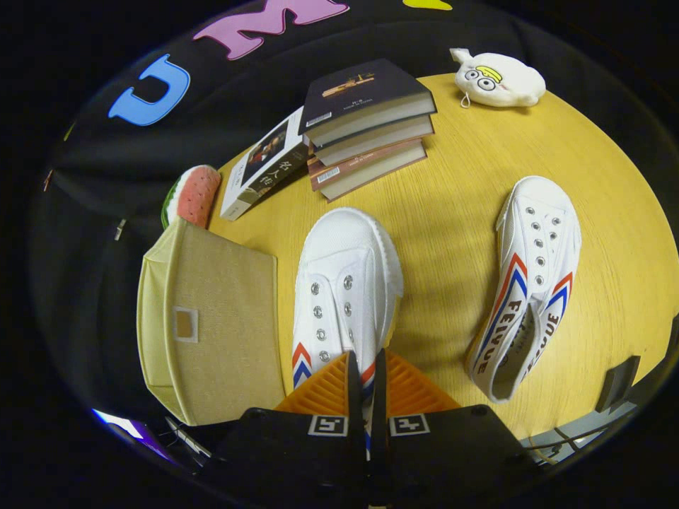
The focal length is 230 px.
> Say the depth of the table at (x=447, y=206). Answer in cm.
25.9 centimeters
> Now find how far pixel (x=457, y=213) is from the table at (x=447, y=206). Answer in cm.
1.8 centimeters
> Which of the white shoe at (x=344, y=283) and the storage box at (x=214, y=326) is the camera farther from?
the storage box
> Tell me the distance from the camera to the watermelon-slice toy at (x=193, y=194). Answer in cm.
51.4 centimeters
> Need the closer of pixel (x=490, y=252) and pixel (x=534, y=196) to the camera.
pixel (x=534, y=196)
